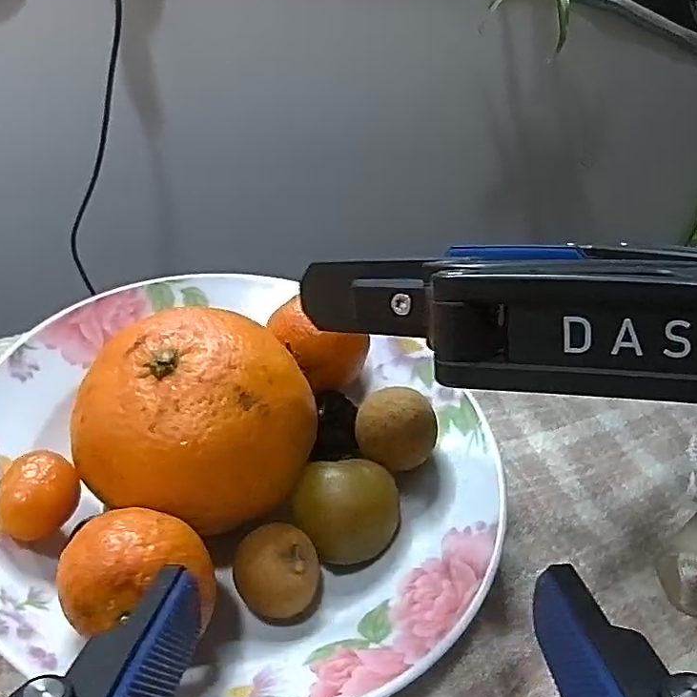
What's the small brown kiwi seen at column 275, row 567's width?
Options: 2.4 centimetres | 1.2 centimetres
2.4 centimetres
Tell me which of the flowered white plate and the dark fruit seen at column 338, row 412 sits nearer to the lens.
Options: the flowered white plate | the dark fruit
the flowered white plate
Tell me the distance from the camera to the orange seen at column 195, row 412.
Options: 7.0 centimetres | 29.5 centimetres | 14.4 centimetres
14.4 centimetres
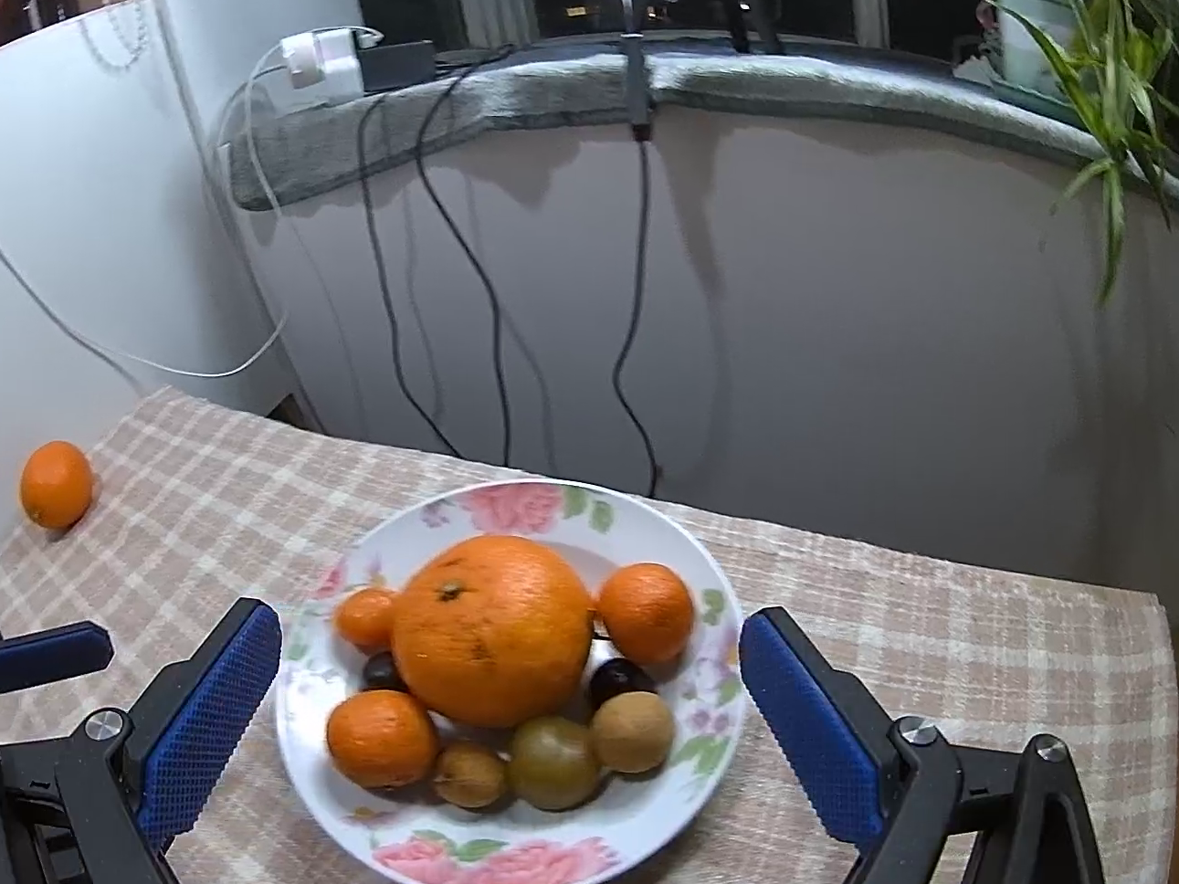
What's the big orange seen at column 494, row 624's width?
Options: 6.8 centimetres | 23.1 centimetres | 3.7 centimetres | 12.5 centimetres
6.8 centimetres
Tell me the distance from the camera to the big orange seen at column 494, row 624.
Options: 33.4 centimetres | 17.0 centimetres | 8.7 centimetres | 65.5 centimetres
17.0 centimetres
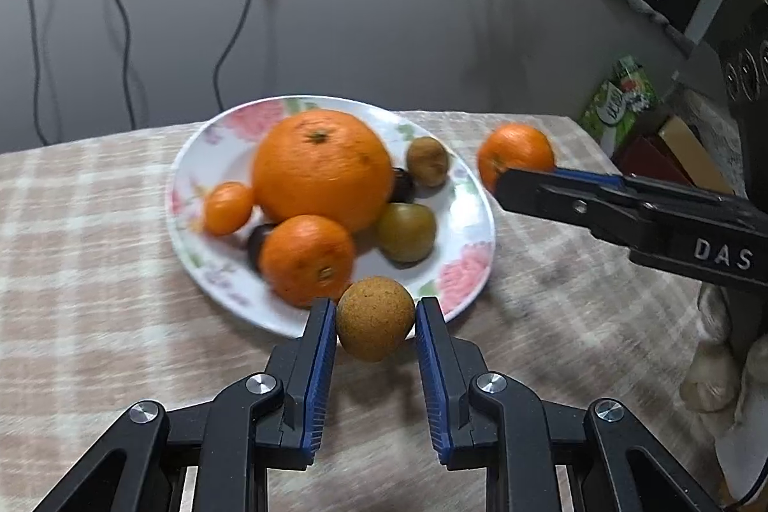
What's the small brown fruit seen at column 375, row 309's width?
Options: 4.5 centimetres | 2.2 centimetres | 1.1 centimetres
2.2 centimetres
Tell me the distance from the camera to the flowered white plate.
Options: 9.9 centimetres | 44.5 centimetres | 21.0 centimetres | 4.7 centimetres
21.0 centimetres
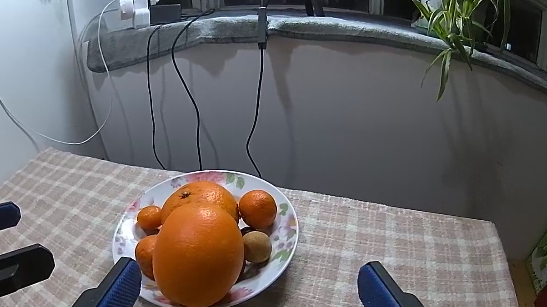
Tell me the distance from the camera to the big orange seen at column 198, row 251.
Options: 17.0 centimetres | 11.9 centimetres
17.0 centimetres
